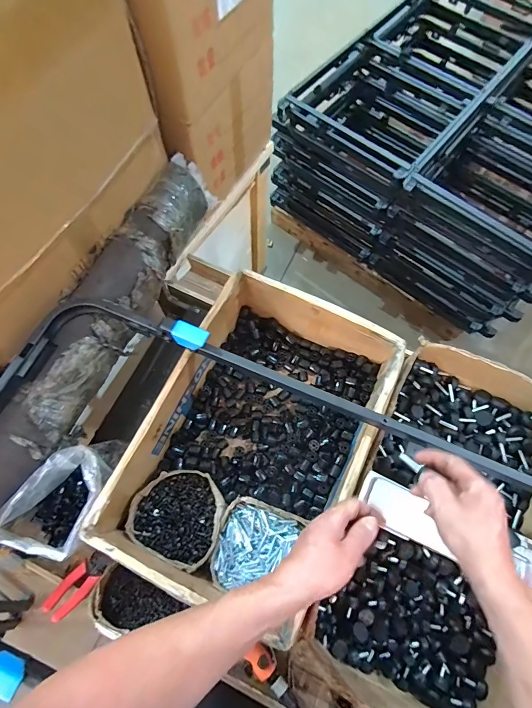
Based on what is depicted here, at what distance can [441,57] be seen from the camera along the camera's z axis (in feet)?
5.778

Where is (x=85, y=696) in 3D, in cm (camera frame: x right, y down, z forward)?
(-16.0, 30.4, 31.7)

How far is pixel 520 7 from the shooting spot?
1.525m

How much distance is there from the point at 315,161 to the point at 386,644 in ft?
4.648

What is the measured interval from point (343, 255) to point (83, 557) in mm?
1418

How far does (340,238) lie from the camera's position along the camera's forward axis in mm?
1590

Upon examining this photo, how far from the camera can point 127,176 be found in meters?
0.701

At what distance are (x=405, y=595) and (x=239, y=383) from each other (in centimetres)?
49.8

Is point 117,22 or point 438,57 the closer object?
point 117,22

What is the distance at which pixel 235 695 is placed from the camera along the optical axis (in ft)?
2.242

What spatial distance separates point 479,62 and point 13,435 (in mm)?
2254

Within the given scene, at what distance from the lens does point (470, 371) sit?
0.735m

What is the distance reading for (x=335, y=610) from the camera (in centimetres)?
61.6

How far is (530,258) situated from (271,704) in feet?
4.133

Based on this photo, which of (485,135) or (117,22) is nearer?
(117,22)

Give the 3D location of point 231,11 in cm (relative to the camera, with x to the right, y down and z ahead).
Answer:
(-6.1, -60.3, 69.2)

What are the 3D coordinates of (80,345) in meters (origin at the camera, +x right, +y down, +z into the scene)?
(-0.310, -0.012, 0.630)

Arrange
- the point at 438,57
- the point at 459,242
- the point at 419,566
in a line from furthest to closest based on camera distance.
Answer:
the point at 438,57, the point at 459,242, the point at 419,566

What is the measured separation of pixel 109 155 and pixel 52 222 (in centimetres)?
15.0

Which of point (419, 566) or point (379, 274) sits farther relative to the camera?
point (379, 274)

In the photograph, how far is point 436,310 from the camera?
1.541 meters

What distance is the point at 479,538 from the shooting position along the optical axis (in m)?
0.368

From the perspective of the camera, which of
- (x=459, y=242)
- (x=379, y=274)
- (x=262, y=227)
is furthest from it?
(x=379, y=274)
